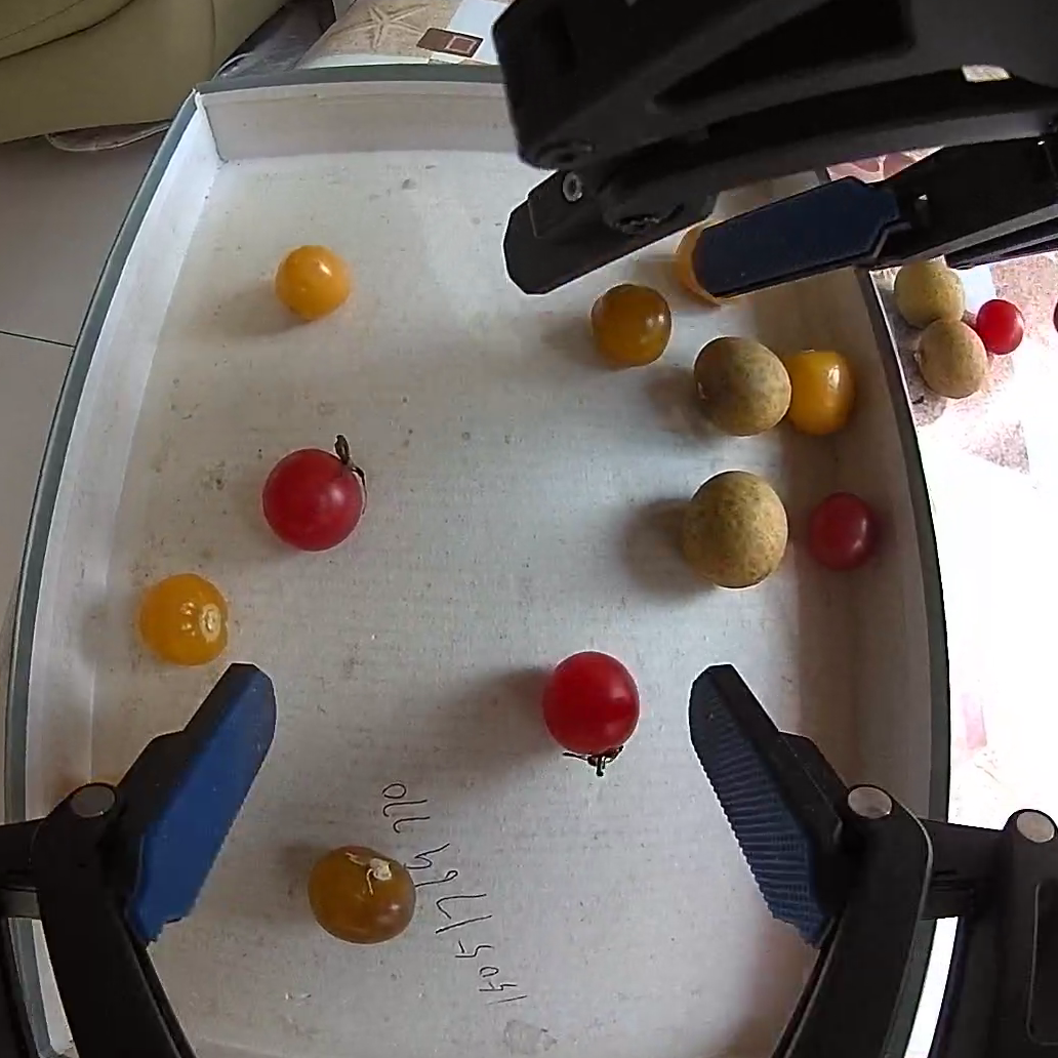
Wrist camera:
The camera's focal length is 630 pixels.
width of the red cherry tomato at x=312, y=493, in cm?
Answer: approximately 2.4 cm
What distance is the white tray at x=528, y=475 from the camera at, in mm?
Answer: approximately 156 mm
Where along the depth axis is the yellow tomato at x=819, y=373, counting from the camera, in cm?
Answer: approximately 14.9 cm
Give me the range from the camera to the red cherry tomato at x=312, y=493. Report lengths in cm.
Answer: approximately 13.3 cm
